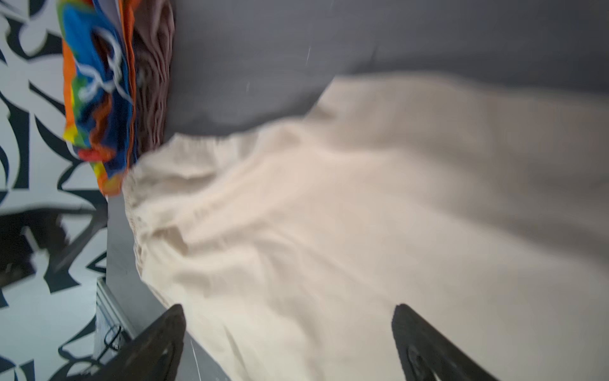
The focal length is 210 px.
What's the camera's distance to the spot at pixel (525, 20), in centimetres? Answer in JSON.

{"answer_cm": 12}

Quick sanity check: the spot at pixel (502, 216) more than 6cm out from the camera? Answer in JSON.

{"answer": true}

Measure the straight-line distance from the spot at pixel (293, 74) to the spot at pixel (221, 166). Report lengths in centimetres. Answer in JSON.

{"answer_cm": 12}

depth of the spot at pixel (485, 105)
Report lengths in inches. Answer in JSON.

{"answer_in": 5}

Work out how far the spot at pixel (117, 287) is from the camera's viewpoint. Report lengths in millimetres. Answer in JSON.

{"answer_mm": 541}

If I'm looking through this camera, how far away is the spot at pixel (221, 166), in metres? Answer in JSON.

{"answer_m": 0.24}

